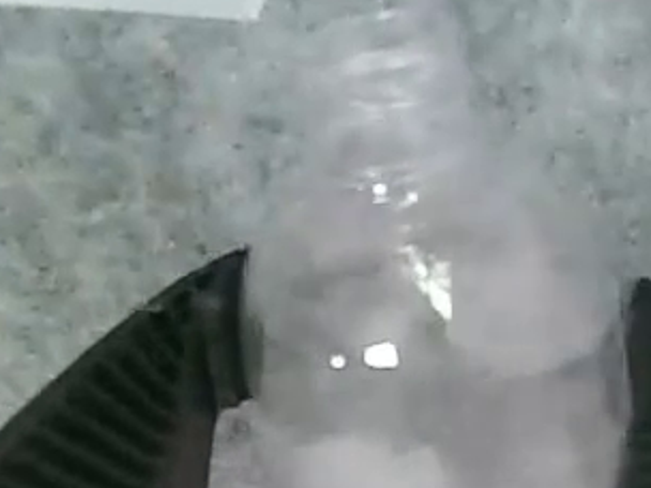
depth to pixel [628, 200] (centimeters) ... 13.1
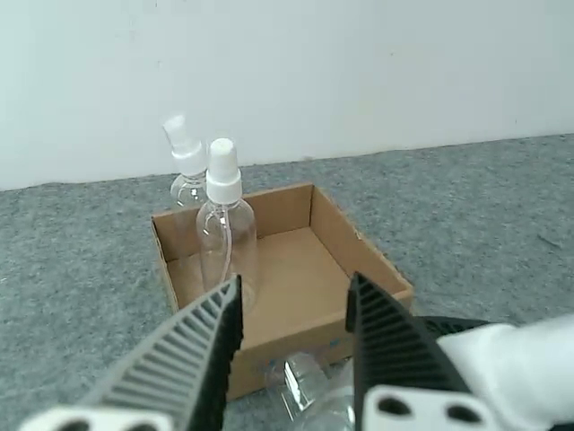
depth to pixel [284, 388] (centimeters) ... 28.0
